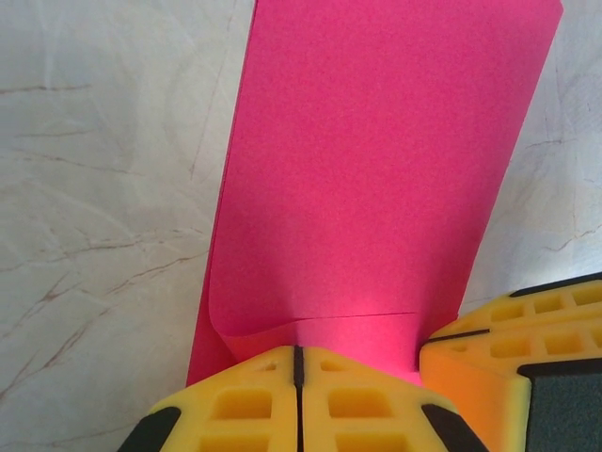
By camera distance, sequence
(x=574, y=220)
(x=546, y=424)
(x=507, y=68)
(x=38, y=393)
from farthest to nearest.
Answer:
(x=574, y=220)
(x=507, y=68)
(x=546, y=424)
(x=38, y=393)

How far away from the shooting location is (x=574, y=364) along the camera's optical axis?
0.278ft

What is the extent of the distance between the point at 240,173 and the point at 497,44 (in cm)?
9.0

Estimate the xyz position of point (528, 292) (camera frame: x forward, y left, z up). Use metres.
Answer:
(0.125, -0.079, -0.022)

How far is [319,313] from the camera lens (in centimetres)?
9.4

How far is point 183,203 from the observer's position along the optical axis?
0.227ft

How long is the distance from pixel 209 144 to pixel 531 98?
11.6 cm

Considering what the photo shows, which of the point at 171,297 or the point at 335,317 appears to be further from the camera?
the point at 335,317

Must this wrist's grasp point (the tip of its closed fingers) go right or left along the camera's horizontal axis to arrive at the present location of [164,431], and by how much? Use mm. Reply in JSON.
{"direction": "left", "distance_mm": 21}

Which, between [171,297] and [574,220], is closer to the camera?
[171,297]

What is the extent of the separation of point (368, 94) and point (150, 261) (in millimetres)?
60

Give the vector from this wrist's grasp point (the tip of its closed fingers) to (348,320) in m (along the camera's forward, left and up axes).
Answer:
(0.008, -0.014, 0.010)

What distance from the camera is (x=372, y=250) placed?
0.326 feet

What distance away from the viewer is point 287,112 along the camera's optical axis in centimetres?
7.6

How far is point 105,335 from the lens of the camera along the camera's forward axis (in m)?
0.067

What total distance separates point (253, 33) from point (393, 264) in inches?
2.74

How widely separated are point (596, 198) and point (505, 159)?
0.092 meters

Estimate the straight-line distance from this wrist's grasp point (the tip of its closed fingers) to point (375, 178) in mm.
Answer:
51

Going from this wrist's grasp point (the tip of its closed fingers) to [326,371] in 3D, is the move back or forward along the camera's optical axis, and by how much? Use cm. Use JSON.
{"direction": "back", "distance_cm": 1.7}

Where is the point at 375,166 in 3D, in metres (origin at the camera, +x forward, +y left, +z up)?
(0.093, -0.020, 0.015)

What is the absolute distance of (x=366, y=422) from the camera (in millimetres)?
59

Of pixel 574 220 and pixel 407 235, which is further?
pixel 574 220

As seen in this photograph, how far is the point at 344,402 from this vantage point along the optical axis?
7.2 centimetres

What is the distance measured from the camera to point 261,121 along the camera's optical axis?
7.4 cm

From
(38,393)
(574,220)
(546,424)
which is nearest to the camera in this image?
(38,393)

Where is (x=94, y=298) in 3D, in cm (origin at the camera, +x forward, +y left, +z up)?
(6.5, 3.5, -1.2)
